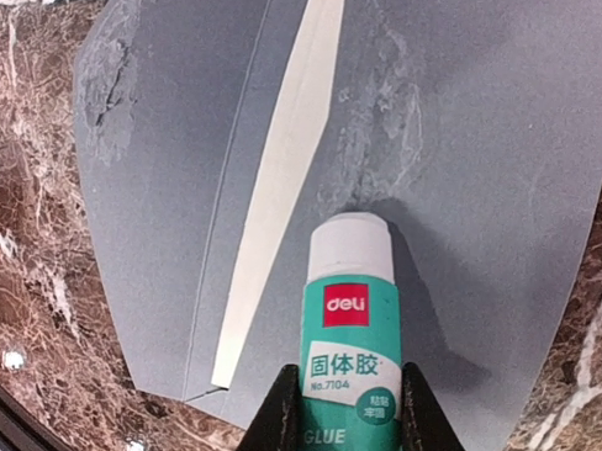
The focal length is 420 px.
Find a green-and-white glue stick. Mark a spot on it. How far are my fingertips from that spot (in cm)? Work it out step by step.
Where the fingertips would meet: at (349, 381), depth ≈ 9.4 cm
Green-and-white glue stick: at (349, 376), depth ≈ 7.6 cm
Forward = object depth − fingertip depth = 7.6 − 9.4 = -1.8 cm
Right of the fingertips ≈ 0.0 cm
Down from the fingertips ≈ -1.1 cm
Distance = √(forward² + right² + down²) = √((-1.8)² + 0.0² + (-1.1)²) = 2.1 cm
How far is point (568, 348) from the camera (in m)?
0.109
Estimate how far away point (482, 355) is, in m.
0.112
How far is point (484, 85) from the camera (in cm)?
11.3
